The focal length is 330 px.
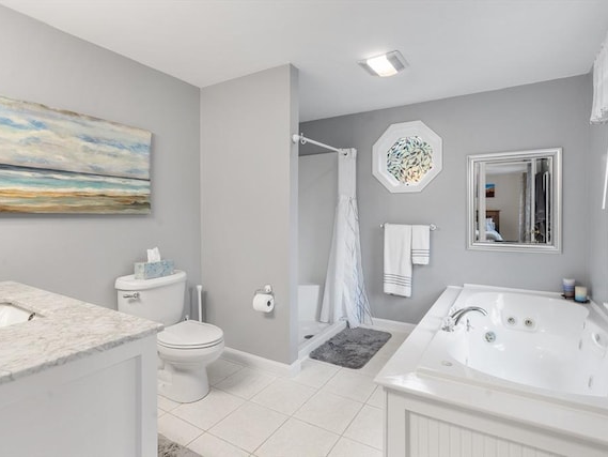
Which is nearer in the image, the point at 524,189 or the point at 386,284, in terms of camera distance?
the point at 524,189

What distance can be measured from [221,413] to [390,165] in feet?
8.28

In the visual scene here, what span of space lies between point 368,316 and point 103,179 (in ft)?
8.28

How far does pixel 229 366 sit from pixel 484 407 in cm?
194

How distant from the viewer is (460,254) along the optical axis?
2866mm

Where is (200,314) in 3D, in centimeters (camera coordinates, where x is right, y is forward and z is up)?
(-82, 264, -68)

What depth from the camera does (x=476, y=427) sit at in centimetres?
108

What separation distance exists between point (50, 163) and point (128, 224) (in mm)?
567

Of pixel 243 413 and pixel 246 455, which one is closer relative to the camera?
pixel 246 455

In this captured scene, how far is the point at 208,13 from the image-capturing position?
1.78m

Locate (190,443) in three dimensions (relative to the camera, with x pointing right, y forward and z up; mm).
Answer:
(-573, 1688, -1094)

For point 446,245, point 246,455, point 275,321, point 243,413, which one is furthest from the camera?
point 446,245

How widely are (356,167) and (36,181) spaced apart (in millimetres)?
2533

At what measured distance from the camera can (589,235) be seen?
2357mm

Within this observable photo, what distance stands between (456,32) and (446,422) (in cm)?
202

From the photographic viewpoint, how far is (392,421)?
1.22 metres

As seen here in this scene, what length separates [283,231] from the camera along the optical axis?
2.36m

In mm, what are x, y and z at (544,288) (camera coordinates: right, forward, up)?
(1945, 2548, -484)

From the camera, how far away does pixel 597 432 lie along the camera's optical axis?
94 centimetres

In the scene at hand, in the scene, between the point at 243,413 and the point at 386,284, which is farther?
the point at 386,284

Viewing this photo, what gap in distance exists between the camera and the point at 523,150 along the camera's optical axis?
259cm

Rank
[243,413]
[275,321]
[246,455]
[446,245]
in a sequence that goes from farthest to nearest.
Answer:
[446,245] > [275,321] > [243,413] > [246,455]

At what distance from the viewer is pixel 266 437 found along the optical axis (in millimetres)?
1722
